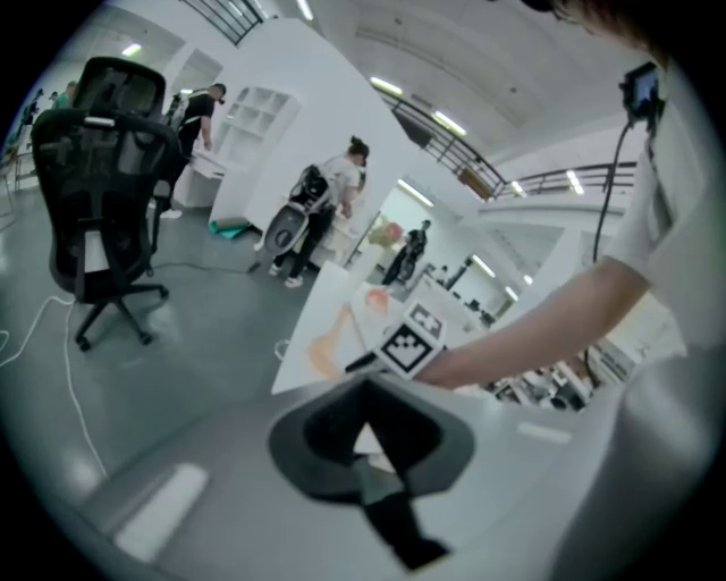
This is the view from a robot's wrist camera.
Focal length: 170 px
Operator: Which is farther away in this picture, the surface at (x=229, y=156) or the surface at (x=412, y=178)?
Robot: the surface at (x=412, y=178)
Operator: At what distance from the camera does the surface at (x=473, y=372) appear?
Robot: around 0.19 m
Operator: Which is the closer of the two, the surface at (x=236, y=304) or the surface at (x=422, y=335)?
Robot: the surface at (x=422, y=335)
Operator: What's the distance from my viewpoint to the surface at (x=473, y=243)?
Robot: around 4.36 m
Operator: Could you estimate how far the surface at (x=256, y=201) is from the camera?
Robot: around 2.01 m
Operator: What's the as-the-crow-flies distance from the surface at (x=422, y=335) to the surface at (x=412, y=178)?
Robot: around 4.79 m
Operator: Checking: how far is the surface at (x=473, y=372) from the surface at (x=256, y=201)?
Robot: around 2.83 m
